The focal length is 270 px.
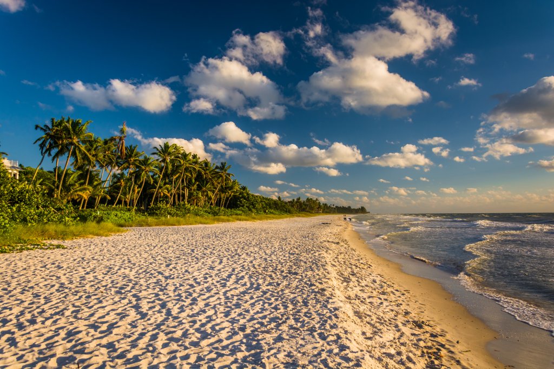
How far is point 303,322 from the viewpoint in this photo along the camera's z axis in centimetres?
607

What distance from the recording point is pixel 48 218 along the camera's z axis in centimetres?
1906

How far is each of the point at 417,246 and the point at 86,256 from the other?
2186cm

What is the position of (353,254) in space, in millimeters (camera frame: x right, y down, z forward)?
(4554, 4165, 16312)

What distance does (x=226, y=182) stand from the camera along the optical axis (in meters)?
65.9

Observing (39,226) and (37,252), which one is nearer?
(37,252)

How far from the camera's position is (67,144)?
3534cm

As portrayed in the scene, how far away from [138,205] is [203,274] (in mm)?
58076

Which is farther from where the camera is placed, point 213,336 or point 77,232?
point 77,232

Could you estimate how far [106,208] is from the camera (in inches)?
1409

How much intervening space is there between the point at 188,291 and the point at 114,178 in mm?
53800

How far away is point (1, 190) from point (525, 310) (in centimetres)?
2625

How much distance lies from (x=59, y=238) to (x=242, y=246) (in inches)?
456

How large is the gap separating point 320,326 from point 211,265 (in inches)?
248

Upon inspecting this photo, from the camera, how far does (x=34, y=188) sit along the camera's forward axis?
69.2ft

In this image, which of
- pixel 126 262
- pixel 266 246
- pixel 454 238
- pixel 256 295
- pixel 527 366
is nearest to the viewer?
pixel 527 366

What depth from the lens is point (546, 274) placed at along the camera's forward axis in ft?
40.1

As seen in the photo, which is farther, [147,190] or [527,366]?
[147,190]

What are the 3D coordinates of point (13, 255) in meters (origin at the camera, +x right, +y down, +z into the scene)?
(-11.47, 3.08, 11.87)

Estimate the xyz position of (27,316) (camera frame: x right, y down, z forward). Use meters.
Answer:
(-5.32, 2.81, 5.82)

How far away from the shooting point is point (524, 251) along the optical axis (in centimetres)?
1842

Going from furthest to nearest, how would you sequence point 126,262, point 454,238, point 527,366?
point 454,238, point 126,262, point 527,366

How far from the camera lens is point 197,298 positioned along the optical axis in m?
7.22
